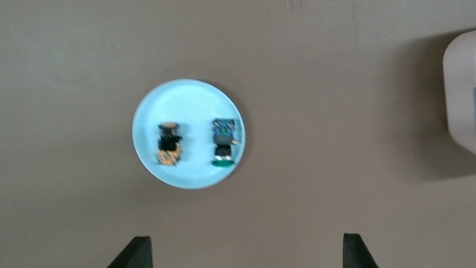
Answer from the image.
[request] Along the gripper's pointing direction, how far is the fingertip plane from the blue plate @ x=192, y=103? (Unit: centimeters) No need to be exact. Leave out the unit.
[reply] 38
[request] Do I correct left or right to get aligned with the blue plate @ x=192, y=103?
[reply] left
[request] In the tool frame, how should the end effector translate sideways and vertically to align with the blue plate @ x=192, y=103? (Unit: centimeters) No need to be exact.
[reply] 12 to the left, 6 up
